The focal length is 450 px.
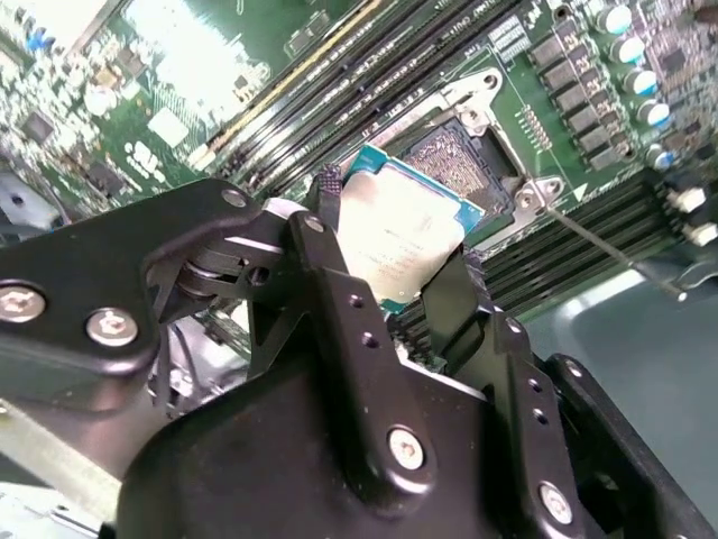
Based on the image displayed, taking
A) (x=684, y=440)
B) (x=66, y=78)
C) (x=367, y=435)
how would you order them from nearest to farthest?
1. (x=367, y=435)
2. (x=684, y=440)
3. (x=66, y=78)

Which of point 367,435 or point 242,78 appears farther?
point 242,78

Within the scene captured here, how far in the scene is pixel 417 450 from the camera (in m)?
0.06

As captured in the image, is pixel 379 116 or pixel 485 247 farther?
pixel 485 247

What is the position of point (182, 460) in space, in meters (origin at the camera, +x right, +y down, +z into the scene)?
(-0.021, 0.023, 0.053)

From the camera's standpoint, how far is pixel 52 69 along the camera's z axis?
6.94 inches

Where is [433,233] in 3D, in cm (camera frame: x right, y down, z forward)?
(2.5, -1.1, 14.4)

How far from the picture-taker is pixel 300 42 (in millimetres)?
167

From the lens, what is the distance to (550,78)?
16.5 cm

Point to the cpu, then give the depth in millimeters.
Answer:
(407,239), 146 millimeters

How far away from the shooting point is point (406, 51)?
0.544 feet

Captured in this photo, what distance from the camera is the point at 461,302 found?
0.13 m

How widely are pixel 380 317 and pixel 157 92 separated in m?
0.15

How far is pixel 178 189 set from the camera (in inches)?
3.75

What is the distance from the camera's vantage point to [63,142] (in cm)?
19.3

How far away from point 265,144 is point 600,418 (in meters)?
0.15

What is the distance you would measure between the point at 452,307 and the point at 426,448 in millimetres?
78

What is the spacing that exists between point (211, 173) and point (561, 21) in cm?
14.5
